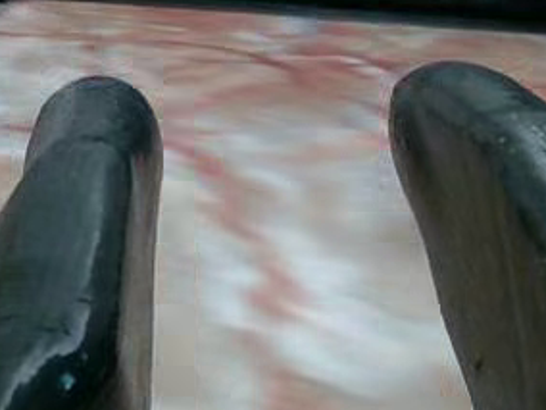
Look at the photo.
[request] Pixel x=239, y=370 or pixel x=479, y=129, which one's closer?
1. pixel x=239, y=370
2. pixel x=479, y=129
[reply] 2
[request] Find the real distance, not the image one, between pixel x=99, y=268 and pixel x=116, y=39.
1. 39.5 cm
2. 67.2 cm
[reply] 2
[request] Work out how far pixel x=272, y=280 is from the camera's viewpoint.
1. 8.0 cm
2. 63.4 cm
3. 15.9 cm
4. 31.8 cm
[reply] 4
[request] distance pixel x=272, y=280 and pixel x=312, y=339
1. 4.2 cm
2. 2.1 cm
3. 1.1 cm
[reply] 1
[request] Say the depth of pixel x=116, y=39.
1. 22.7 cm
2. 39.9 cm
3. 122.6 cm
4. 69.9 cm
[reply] 4
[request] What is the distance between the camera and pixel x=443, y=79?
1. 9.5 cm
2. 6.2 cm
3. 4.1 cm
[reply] 1
